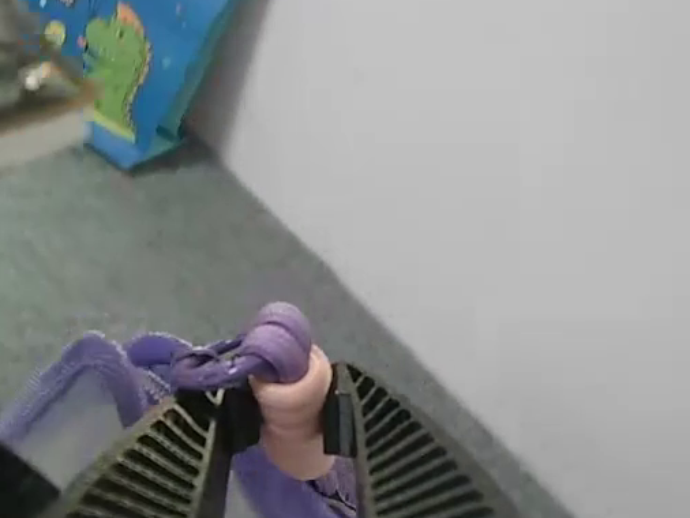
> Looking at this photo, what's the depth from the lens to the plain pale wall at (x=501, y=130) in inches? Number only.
18.1
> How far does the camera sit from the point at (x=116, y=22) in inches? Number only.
21.3
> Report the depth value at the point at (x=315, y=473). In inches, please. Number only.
5.4
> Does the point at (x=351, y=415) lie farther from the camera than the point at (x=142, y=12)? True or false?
false
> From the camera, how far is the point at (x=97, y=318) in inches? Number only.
17.7
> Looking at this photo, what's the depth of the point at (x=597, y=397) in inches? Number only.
18.4
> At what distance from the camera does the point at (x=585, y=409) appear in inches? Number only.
18.7
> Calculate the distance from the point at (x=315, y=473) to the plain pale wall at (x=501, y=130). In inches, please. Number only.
14.8
